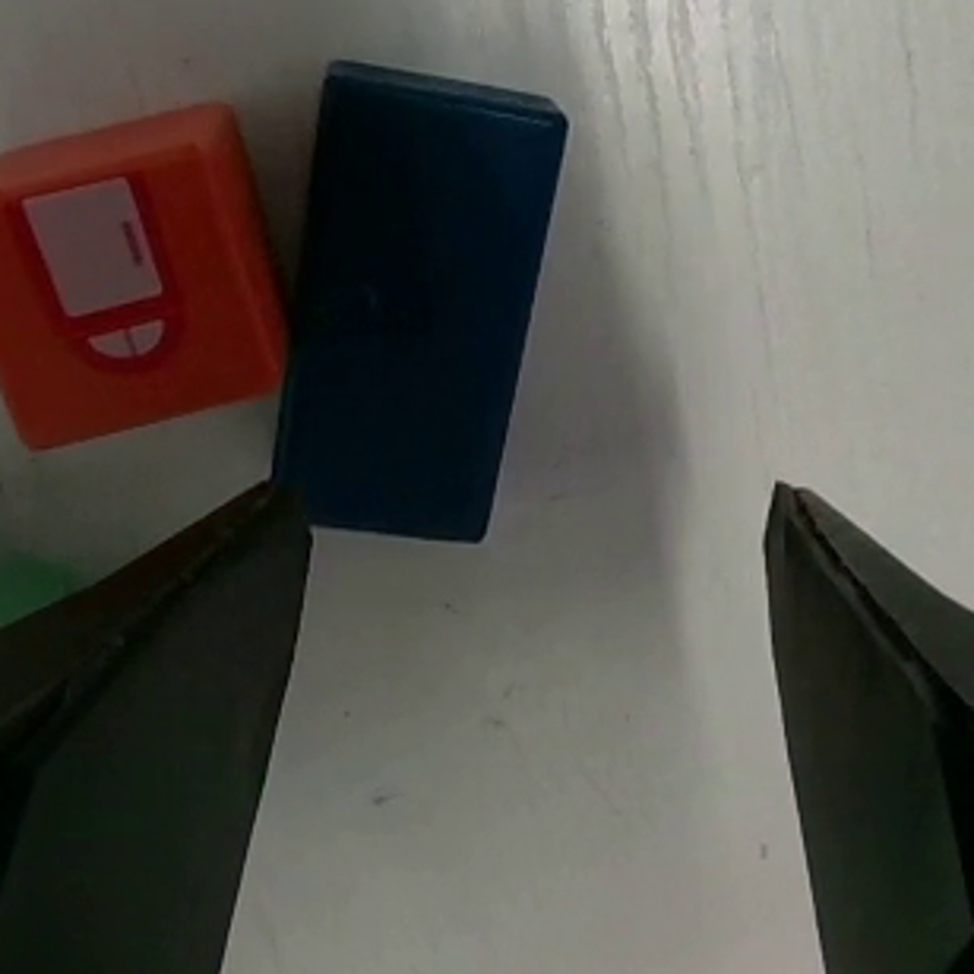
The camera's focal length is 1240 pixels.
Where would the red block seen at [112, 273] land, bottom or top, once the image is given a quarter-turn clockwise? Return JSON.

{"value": "top"}

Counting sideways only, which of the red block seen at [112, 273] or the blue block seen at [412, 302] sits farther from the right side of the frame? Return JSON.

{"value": "the red block"}

